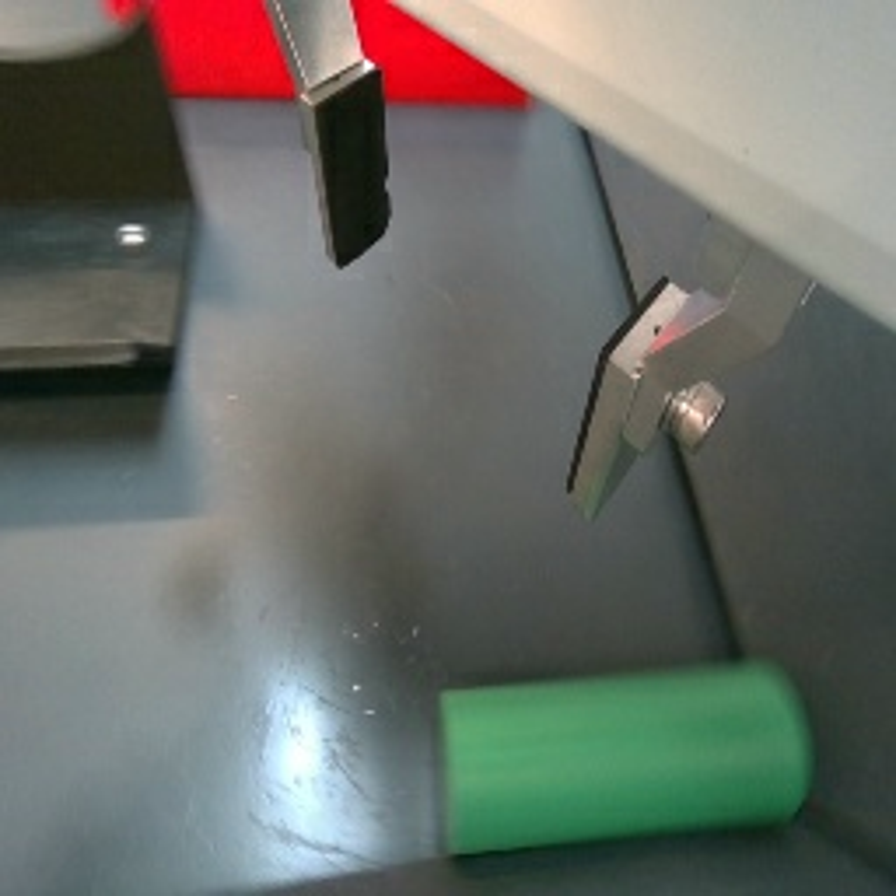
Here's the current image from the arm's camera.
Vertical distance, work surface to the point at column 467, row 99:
0.000 meters
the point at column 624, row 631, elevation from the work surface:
0.000 meters
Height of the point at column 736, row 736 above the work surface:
0.031 meters
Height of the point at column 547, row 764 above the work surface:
0.032 meters
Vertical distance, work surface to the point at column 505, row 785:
0.031 meters
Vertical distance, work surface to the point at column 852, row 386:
0.052 meters
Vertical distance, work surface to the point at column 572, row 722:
0.032 meters
